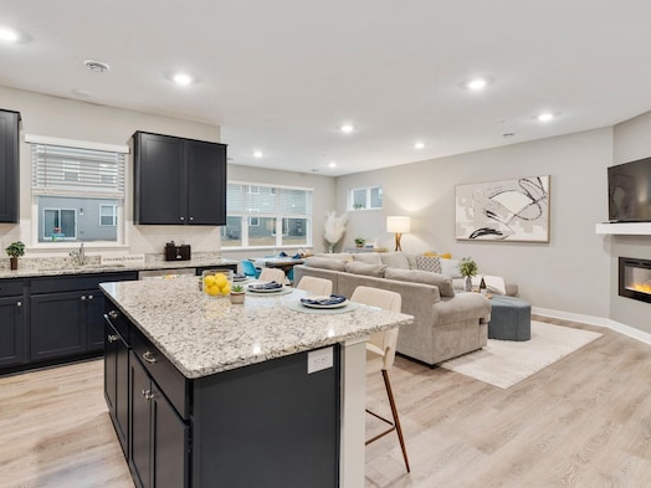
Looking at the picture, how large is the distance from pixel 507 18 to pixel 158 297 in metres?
2.91

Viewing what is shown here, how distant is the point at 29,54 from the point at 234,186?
505cm

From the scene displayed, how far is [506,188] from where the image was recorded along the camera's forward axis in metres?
6.19

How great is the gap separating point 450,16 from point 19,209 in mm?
4185

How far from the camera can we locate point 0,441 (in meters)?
2.22

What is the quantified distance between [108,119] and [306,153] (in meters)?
3.42

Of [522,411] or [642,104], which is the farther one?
[642,104]

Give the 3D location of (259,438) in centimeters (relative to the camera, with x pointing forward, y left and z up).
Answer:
(128, 24, -68)

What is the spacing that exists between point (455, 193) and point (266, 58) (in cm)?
490

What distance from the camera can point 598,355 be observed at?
4.11m

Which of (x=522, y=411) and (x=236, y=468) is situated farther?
(x=522, y=411)

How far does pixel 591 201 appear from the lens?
5.37m

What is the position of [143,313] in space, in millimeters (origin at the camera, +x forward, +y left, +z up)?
(1750, 897, -341)

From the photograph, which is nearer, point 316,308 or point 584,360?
point 316,308

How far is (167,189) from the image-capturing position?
4.21 meters

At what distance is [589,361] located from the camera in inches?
154

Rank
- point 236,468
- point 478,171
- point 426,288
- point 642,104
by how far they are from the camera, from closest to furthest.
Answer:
point 236,468, point 426,288, point 642,104, point 478,171

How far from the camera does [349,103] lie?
415 cm

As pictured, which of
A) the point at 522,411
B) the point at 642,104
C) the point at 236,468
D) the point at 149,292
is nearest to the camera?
the point at 236,468

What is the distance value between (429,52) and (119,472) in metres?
3.58

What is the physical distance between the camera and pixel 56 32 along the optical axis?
251cm

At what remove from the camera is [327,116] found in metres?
4.59

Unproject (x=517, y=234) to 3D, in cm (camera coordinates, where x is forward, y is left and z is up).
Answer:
(608, -306, 16)
